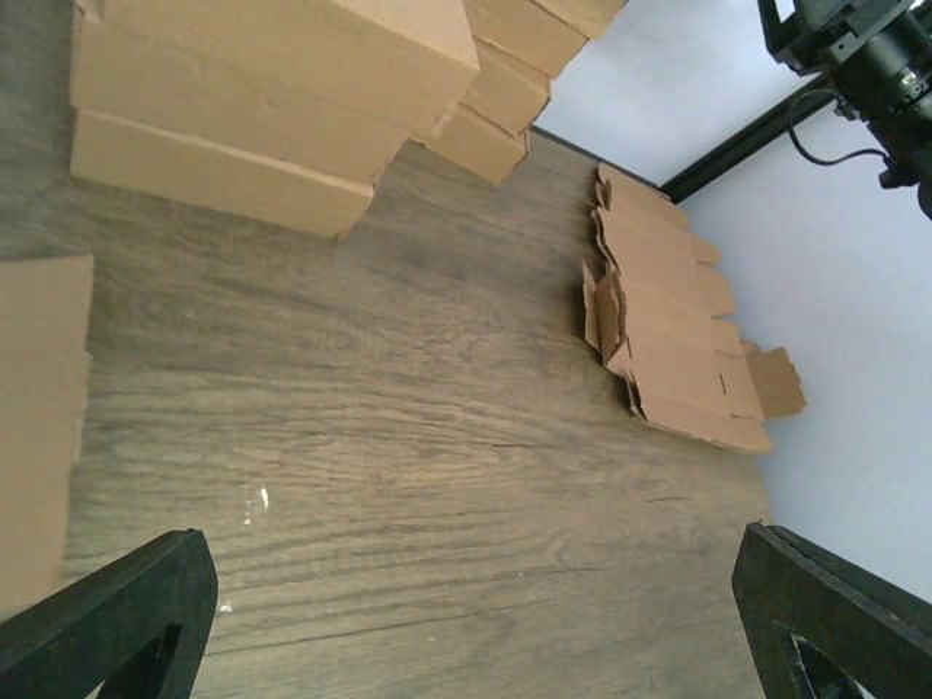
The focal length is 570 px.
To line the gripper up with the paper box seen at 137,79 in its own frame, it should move 175mm to the left and 78mm up.
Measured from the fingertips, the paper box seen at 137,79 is 318mm away.
